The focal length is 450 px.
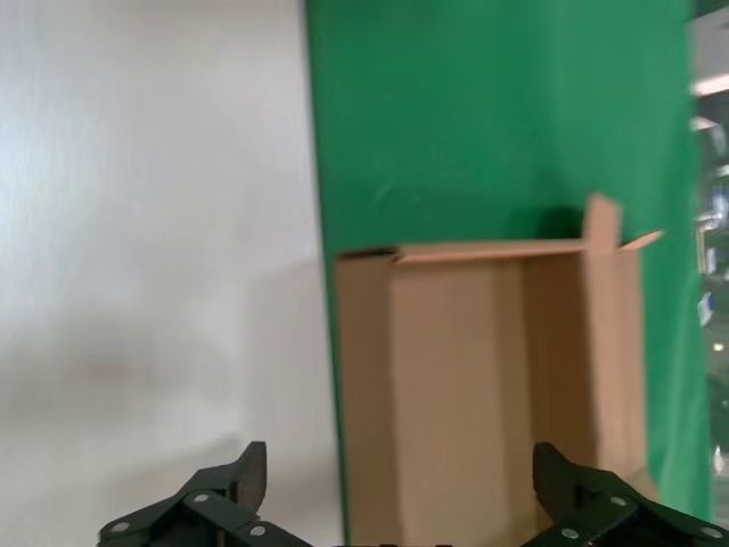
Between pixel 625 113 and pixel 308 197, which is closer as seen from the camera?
pixel 308 197

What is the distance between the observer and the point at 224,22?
8.25 inches

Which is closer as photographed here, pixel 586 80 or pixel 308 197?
pixel 308 197

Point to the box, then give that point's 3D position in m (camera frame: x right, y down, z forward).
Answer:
(490, 389), at (0.091, 0.083, 0.329)

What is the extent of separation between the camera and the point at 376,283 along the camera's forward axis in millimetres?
247

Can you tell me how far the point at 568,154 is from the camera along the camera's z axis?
39.6 cm

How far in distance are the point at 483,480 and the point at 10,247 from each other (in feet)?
1.029

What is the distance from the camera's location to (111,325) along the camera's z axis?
179 mm

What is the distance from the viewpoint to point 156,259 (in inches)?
7.51

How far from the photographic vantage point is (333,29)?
25.2cm

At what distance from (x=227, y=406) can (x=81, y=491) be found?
0.064 m

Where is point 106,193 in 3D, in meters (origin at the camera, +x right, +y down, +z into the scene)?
(-0.105, -0.033, 0.178)

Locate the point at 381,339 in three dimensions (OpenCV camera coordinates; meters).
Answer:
(0.008, 0.035, 0.248)

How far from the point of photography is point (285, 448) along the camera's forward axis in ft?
0.757

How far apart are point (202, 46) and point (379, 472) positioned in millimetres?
236

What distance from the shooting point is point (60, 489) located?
16.7 centimetres

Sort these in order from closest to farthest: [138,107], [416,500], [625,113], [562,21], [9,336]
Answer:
[9,336] → [138,107] → [416,500] → [562,21] → [625,113]

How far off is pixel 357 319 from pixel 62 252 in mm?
142
